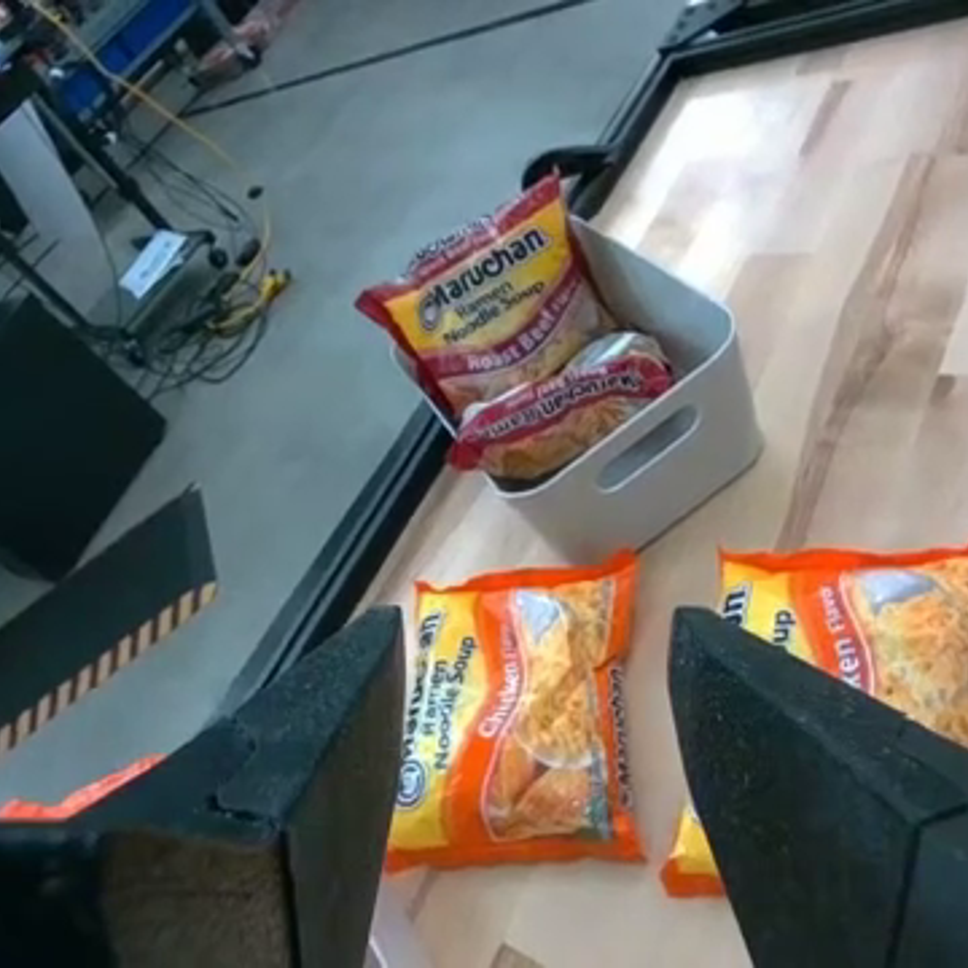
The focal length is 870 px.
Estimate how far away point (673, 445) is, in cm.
40.9
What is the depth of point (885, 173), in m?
0.529
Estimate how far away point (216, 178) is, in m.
4.123
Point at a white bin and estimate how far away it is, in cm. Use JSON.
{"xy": [687, 445], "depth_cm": 41.1}
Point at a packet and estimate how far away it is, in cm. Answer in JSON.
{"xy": [514, 781], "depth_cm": 36.1}
